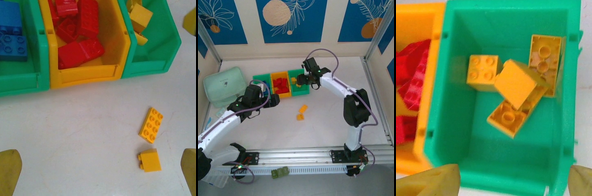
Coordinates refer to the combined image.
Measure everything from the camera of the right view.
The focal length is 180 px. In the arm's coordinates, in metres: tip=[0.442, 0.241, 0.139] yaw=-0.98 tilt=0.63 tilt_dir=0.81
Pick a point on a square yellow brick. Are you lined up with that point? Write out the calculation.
Square yellow brick: pixel (516, 84)
Going straight down, the gripper lands at: (530, 153)
Gap right in the image ≈ -0.008 m
Gap up in the image ≈ 0.067 m
Image right, in the arm's axes = (cos(yaw), sin(yaw)) = (cos(-0.98), sin(-0.98)) = (0.557, -0.830)
Image up, in the arm's axes = (-sin(yaw), cos(yaw)) = (0.830, 0.557)
Move = gap right × image right + gap up × image up = -0.008 × (0.557, -0.830) + 0.067 × (0.830, 0.557) = (0.051, 0.044) m
New position = tip + move = (0.442, 0.241) + (0.051, 0.044) = (0.493, 0.285) m
Distance to move = √(0.051² + 0.044²) = 0.067 m
Lined up (within 0.02 m)? 0.067 ≥ 0.02, so no
